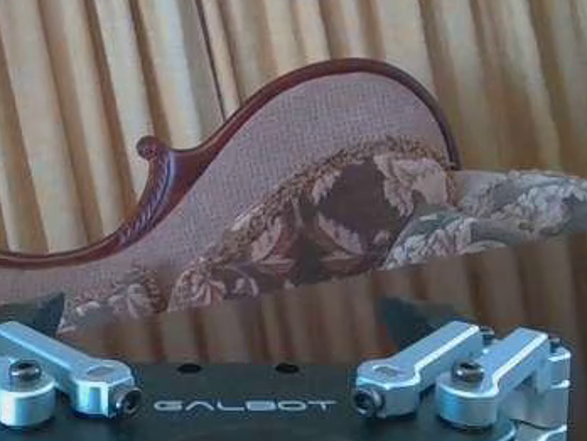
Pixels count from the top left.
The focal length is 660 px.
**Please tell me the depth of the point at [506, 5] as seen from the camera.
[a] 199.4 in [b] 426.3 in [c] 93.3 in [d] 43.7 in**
c

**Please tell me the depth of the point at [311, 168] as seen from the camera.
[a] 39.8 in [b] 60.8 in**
b

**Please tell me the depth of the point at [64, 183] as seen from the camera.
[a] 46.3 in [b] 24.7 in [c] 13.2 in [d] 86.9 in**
d

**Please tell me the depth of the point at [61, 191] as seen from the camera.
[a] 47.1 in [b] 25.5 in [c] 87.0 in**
c

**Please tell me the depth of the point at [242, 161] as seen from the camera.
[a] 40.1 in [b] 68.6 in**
b

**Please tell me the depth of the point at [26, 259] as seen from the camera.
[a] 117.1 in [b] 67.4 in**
b

